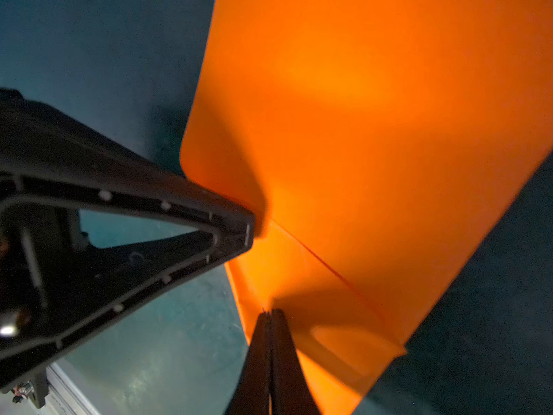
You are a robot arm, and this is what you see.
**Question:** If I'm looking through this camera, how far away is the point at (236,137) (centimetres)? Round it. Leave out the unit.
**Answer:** 8

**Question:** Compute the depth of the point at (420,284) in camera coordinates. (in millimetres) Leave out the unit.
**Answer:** 73

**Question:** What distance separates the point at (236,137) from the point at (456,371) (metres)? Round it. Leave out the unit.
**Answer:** 0.10

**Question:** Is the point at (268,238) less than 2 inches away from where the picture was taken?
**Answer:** no

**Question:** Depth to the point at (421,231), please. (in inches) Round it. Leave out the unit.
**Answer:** 3

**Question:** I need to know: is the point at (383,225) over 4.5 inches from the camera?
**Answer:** no

